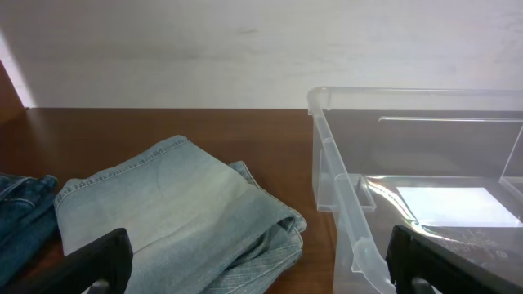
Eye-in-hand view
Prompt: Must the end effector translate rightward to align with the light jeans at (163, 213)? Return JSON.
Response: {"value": false}

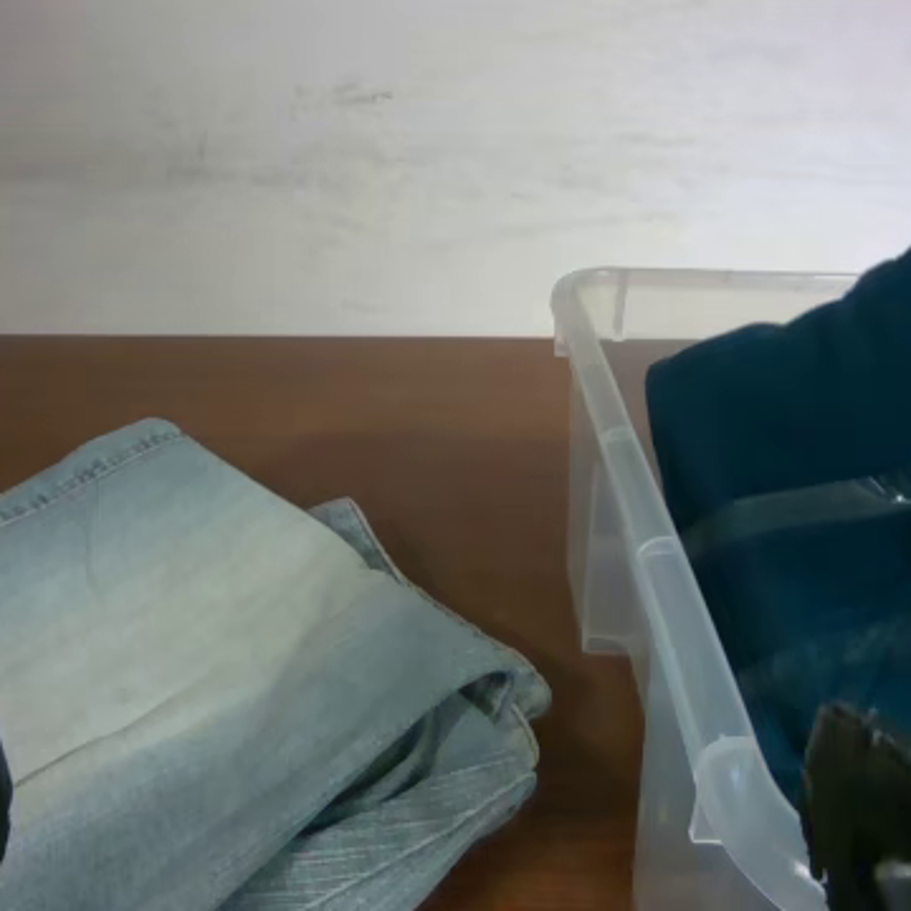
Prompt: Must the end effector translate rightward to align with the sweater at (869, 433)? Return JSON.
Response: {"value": true}

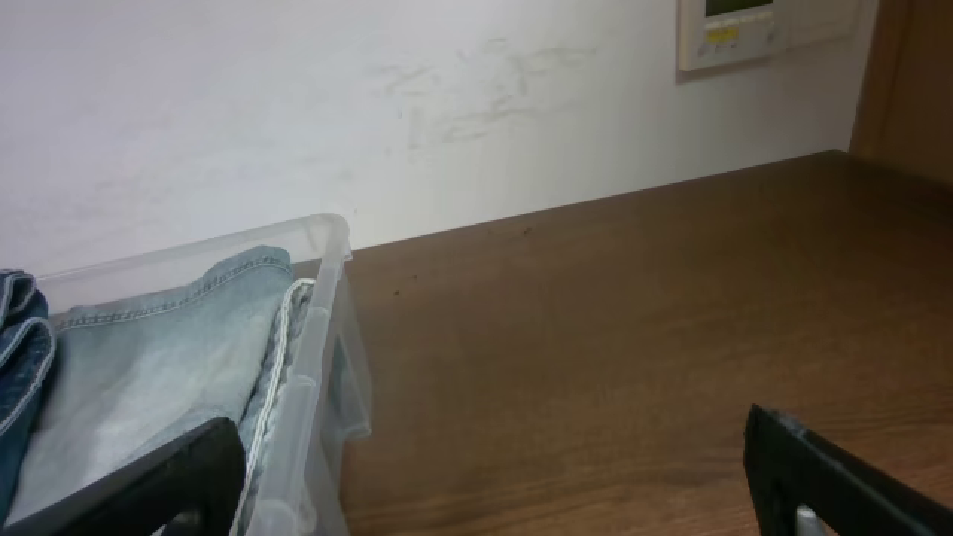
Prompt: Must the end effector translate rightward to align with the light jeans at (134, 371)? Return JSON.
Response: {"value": false}

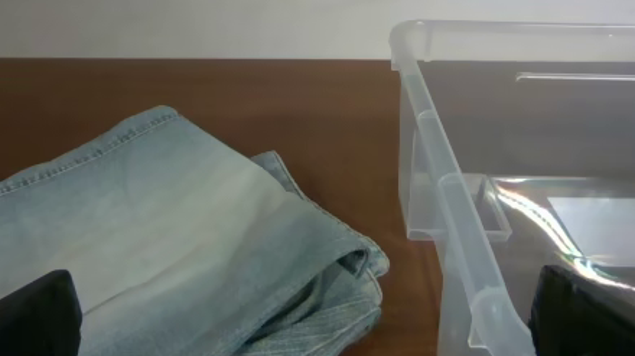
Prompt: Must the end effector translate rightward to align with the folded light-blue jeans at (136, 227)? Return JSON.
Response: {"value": false}

